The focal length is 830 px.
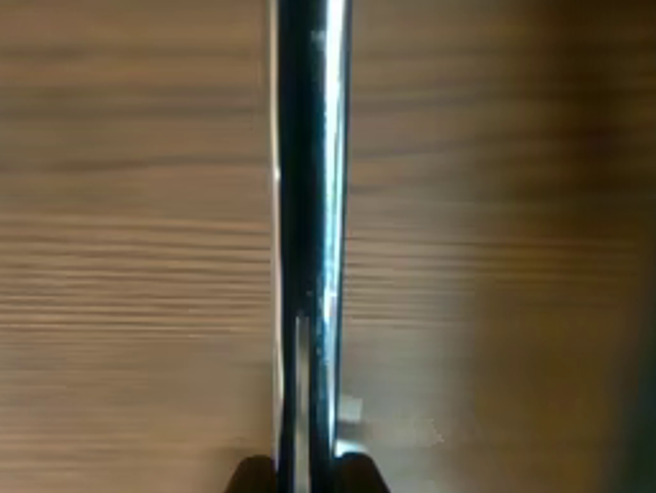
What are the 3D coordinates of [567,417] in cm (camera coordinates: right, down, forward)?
(5.7, 4.1, 20.0)

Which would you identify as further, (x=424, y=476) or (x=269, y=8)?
(x=424, y=476)

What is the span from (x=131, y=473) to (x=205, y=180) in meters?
0.070

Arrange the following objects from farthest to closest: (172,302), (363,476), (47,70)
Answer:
(172,302)
(47,70)
(363,476)

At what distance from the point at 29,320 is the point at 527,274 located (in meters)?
0.105

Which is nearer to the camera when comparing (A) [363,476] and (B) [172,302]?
(A) [363,476]

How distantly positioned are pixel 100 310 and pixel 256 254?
0.110 ft

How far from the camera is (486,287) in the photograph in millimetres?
182

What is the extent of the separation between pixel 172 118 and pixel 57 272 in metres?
0.038

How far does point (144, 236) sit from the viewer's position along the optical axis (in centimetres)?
16.3

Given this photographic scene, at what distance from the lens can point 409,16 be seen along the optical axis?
6.14 inches

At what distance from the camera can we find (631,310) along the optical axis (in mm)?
191

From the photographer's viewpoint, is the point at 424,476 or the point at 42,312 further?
the point at 424,476

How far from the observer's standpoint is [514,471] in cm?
20.4

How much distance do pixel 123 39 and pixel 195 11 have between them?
0.55 inches

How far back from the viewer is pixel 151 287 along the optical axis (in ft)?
0.550

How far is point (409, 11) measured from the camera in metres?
0.156

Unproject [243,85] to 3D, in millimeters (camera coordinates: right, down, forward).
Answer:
(-16, -30, 156)

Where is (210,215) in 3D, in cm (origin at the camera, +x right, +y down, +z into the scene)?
(-2.3, -0.6, 16.4)

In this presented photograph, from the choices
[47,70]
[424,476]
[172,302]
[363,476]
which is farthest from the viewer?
[424,476]

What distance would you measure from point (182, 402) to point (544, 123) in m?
0.096

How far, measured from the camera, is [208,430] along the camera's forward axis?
0.601 feet

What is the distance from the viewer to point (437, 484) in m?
0.201
